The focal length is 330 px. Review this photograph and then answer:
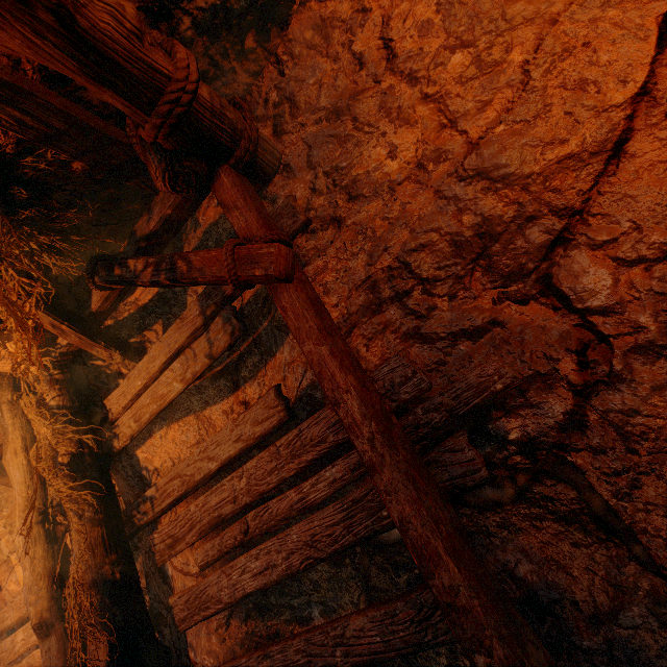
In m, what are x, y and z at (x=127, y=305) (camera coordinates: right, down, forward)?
(-2.18, -0.29, 3.53)

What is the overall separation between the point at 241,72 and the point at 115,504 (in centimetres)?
370

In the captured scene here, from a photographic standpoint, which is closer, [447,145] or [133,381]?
[447,145]

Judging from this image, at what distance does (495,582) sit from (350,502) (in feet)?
2.49

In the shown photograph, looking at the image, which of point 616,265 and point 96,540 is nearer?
point 616,265

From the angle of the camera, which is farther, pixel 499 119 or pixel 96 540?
pixel 96 540

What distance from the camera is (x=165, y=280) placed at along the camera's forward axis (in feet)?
7.07

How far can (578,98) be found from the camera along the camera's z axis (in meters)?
1.66

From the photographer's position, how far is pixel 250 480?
88.6 inches

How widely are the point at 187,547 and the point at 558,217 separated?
3257 millimetres

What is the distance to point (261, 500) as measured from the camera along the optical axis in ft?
8.55

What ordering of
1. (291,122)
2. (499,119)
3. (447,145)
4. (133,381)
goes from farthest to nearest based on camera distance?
1. (133,381)
2. (291,122)
3. (447,145)
4. (499,119)

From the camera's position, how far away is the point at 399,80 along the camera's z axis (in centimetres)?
220

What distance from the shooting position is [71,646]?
2271mm

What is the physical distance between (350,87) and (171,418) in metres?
3.05

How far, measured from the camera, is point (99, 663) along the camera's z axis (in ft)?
7.36

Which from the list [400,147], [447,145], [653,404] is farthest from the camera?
[400,147]

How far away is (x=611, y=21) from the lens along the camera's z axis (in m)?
1.66

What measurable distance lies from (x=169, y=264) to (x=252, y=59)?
69.9 inches

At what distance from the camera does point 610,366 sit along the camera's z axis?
1.58m

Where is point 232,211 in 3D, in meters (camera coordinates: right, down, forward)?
(-0.63, -0.76, 2.07)

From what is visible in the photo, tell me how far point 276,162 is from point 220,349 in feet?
4.66

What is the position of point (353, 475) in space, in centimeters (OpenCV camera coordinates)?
(12, 81, 189)
